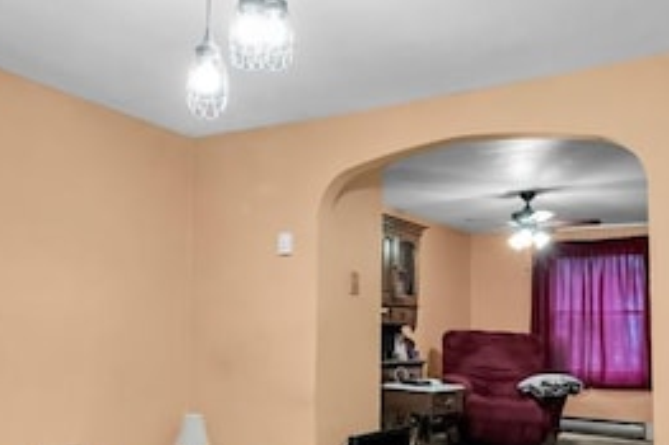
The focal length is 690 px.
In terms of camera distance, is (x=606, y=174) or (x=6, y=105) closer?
(x=6, y=105)

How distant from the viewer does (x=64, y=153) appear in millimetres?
3696

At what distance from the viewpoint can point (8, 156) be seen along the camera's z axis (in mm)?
3404

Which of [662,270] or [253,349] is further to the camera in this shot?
[253,349]

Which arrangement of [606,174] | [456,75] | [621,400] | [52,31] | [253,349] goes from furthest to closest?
[621,400], [606,174], [253,349], [456,75], [52,31]

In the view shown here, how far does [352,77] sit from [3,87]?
1728 mm

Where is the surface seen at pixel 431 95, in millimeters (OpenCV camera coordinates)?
(496, -656, 3820)

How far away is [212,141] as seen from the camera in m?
4.53

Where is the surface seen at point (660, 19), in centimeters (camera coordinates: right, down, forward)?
(128, -79, 295)

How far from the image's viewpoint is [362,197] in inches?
180

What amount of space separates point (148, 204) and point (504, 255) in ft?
17.7

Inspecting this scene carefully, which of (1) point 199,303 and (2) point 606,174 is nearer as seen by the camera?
(1) point 199,303

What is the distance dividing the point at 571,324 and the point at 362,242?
427 centimetres

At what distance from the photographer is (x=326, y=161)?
410 cm

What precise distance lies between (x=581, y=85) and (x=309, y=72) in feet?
4.25

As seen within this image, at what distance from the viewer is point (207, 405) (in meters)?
4.25

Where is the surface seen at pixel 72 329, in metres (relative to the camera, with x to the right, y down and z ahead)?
(-1.43, 0.59, 3.63)

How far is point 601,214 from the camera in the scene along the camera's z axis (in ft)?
24.1

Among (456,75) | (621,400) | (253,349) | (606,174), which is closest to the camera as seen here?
(456,75)

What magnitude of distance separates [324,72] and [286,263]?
1.21 m

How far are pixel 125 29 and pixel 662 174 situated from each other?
2419 millimetres

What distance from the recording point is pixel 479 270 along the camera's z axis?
28.4 feet

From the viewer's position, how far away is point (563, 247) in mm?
8146
